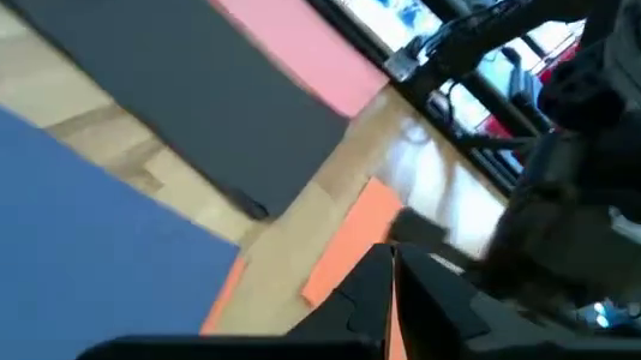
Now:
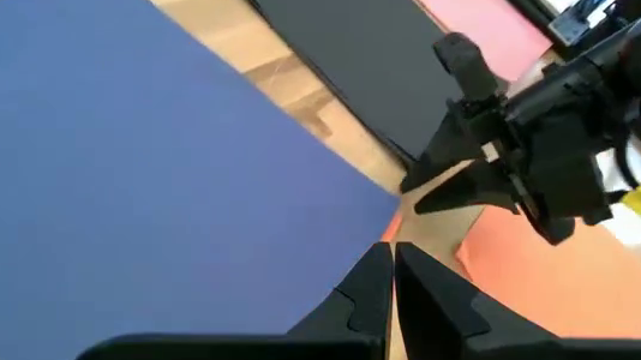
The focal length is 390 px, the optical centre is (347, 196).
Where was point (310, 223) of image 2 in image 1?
[136, 288]
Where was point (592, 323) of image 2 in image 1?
hidden
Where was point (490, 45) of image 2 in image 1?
[331, 83]
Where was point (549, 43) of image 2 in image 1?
[386, 80]
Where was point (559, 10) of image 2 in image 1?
[394, 50]
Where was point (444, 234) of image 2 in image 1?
[291, 274]
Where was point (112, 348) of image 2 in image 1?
on the gripper
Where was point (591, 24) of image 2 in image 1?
[420, 62]
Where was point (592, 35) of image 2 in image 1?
[423, 72]
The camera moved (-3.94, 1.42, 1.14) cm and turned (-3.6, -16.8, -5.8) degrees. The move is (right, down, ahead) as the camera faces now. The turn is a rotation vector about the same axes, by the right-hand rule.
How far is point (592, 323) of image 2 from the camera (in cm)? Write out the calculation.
In image 1: hidden, so can't triangulate
Depth ≈ 38.2 cm
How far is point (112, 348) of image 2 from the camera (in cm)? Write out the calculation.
In image 1: it moves with the camera, so can't triangulate
Depth ≈ 3.5 cm
